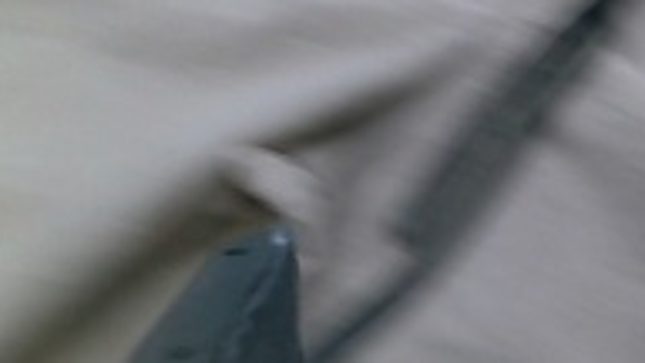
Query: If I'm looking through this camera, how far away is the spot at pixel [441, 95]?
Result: 19.7 cm
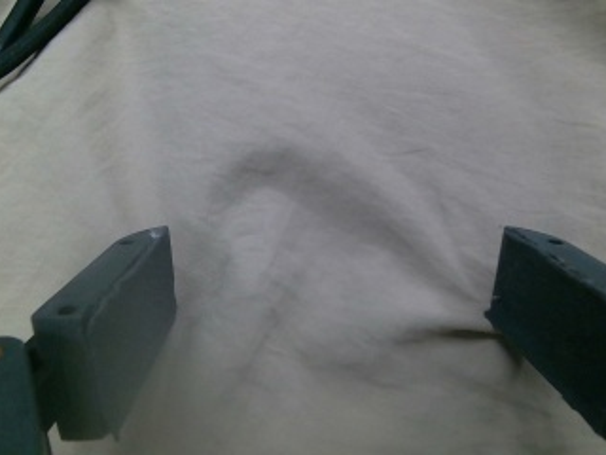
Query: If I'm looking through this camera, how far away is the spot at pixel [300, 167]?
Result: 14.4 cm
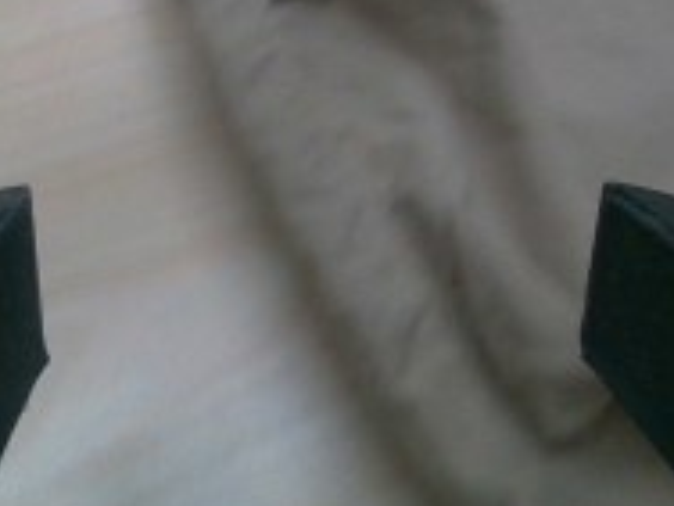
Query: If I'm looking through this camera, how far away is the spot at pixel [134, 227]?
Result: 16.4 cm
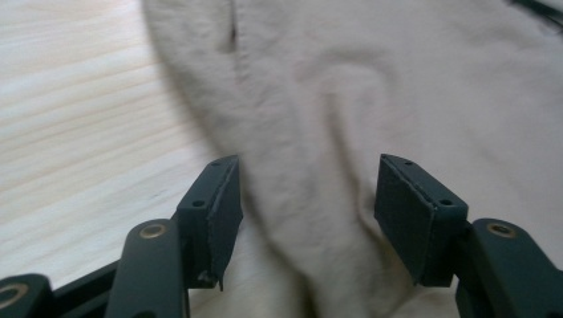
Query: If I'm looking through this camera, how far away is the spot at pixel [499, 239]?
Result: 6.3 cm
